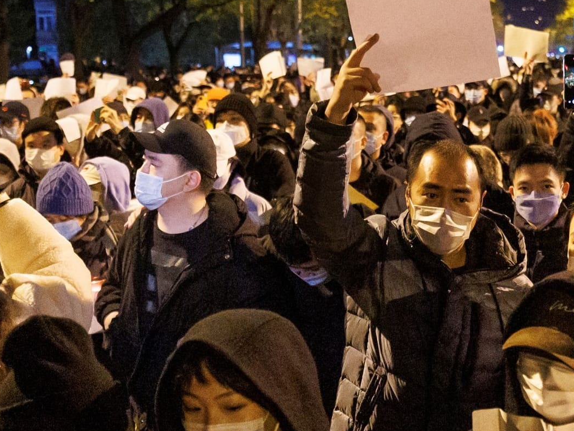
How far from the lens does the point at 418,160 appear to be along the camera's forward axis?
3.71 m

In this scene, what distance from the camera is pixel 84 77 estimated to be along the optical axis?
3906cm

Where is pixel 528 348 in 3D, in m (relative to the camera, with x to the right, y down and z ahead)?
(0.56, 0.31, 2.49)

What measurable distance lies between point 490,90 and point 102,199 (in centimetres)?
1161

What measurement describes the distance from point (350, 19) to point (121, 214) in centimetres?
474

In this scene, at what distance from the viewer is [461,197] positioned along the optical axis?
3.52m

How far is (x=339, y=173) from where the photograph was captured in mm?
3195

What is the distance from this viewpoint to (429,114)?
7.61 metres

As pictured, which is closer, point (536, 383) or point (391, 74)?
point (536, 383)

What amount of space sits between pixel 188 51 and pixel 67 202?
2946 inches

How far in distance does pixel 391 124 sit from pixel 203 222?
4544 millimetres

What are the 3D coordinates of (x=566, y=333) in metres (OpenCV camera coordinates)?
(0.64, 0.27, 2.47)

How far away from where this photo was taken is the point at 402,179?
766 cm

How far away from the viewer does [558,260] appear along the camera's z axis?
5.20 meters

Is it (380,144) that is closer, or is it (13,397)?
(13,397)

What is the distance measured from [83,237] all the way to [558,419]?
404cm

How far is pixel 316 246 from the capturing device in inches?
130

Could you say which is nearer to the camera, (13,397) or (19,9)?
(13,397)

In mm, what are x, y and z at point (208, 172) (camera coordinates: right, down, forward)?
(-344, -188, 4771)

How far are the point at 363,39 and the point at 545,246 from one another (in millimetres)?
2382

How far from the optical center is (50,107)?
35.4 ft

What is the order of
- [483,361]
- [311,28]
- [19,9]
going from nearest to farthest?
[483,361]
[19,9]
[311,28]

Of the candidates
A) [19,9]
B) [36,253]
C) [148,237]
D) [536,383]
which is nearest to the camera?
[536,383]
